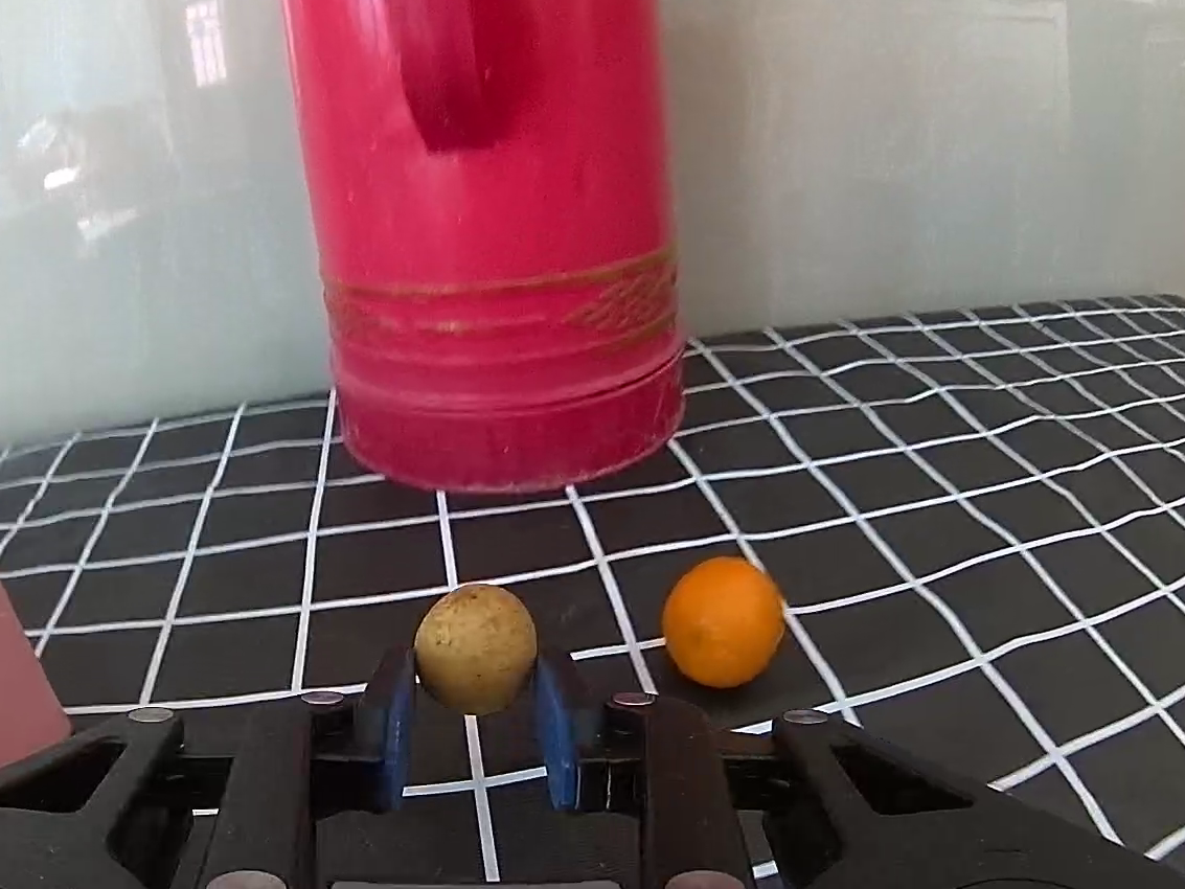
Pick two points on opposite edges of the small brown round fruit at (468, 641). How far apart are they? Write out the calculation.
True size ≈ 2.1 cm
Opposite edges: (429, 612), (523, 683)
Size in pixels = sqrt((523 - 429)^2 + (683 - 612)^2) = 118 px
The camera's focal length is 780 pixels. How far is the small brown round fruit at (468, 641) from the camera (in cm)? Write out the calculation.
Depth = focal length * true size / size in pixels = 780 * 2.1 / 118 = 13.9 cm
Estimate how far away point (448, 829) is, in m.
0.159
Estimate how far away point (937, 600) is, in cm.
20.0
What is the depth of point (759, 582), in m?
0.182
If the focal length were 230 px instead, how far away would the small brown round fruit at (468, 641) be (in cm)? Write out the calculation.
Depth = focal length * true size / size in pixels = 230 * 2.1 / 118 = 4.1 cm
